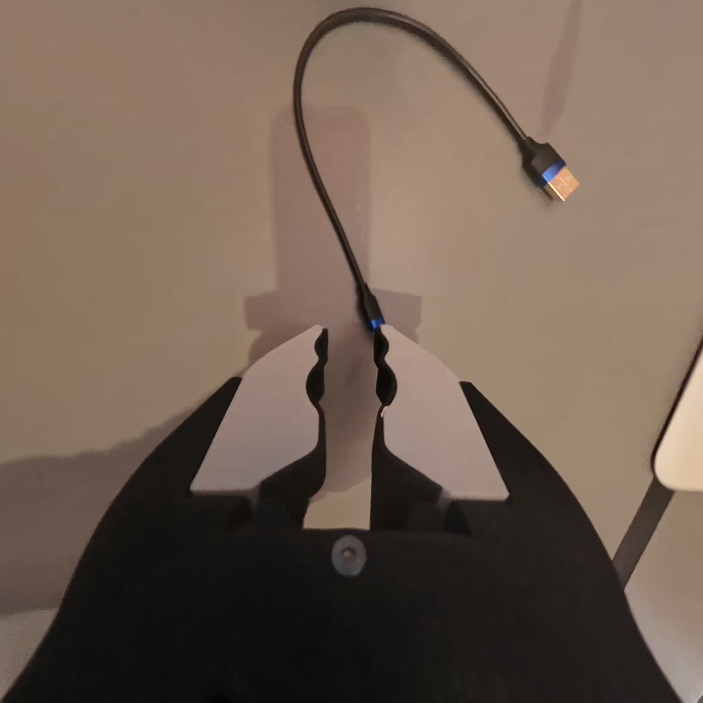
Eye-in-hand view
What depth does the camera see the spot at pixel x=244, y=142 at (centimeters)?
14.2 cm
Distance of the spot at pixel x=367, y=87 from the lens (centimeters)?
14.1 cm
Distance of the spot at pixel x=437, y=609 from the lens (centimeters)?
4.3 cm
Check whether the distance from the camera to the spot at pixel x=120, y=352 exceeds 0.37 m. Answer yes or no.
no
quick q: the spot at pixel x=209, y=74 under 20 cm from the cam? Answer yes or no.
yes
